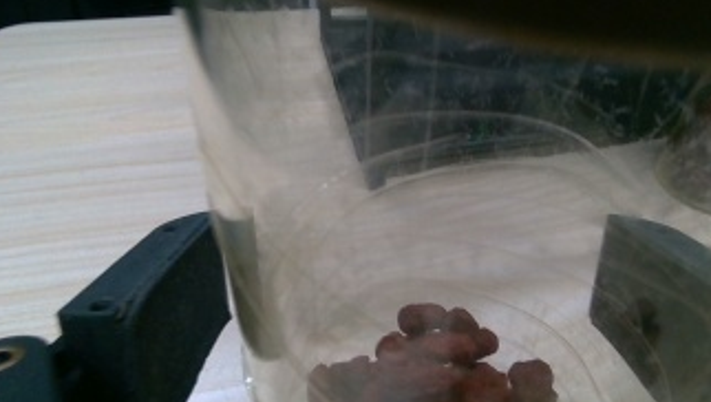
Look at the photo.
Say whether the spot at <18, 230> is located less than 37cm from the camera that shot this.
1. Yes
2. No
1.
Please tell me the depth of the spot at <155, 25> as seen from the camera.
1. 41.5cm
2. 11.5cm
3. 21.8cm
1.
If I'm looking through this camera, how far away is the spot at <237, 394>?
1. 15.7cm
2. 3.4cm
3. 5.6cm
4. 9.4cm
1.
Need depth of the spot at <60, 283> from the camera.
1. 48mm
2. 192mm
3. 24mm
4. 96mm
2.
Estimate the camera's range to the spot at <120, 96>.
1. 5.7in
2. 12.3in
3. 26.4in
2.
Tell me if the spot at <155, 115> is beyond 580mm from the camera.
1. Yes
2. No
2.
